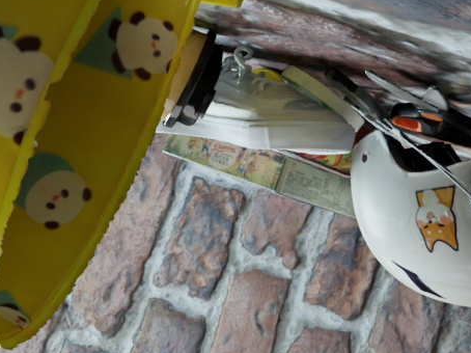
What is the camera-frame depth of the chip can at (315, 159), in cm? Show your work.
Edges: (254, 66), (344, 175)
Real span parallel to the image plane ~ 15.1 cm
Span in the image = sqrt((344 - 254)**2 + (175 - 66)**2) = 141 px
Focal length ~ 950 px
Depth = focal length * real span / span in the image = 950 * 15.1 / 141 = 101.7 cm
